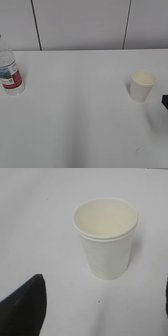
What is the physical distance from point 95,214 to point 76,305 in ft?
0.372

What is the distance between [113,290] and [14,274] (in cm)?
14.0

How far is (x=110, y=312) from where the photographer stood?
25.4 cm

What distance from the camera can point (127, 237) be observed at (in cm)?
22.9

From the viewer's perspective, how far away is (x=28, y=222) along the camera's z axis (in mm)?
395

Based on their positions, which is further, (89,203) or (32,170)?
(32,170)

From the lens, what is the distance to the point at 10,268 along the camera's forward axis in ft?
1.069

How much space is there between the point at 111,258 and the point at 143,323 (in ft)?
0.260

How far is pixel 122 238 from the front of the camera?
0.223m

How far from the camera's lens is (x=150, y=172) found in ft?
1.542

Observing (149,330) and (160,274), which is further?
(160,274)

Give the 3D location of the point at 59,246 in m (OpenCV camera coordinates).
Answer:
(-0.038, -0.009, 0.343)

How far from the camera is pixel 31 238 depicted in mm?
366

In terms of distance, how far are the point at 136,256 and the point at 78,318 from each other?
0.387 feet

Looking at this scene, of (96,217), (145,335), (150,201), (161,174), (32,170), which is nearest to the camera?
(145,335)

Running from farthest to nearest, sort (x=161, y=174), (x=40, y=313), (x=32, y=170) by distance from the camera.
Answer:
(x=32, y=170)
(x=161, y=174)
(x=40, y=313)

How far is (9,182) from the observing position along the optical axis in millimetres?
506

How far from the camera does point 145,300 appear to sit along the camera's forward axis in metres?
0.257

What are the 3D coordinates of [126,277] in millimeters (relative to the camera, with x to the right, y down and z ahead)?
(56, 34, 284)

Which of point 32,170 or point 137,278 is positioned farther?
point 32,170

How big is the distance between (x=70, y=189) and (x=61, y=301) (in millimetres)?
265

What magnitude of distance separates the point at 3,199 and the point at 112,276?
0.995ft

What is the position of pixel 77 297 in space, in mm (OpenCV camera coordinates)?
(-7, 56, 275)
